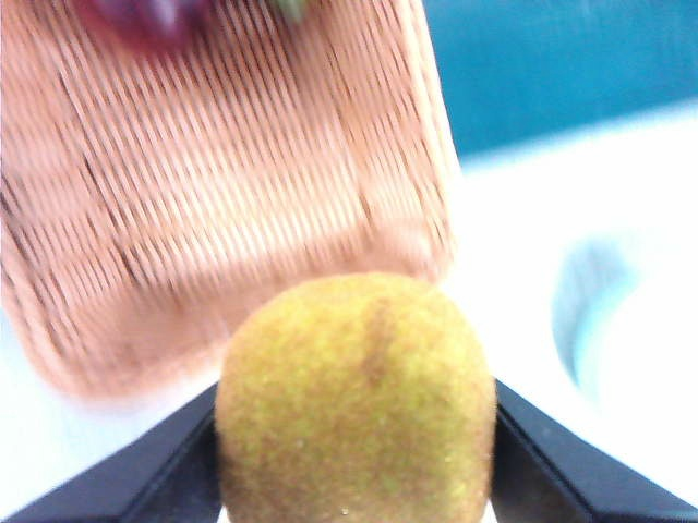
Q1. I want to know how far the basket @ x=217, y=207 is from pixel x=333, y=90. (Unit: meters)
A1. Roughly 0.087m

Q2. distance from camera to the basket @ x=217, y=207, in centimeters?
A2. Roughly 26.2cm

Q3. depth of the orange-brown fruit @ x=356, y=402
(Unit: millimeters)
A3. Roughly 80mm

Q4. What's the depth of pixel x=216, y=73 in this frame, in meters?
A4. Roughly 0.253m

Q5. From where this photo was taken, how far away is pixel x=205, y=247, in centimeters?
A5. Roughly 26.3cm

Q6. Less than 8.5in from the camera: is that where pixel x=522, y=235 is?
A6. Nope

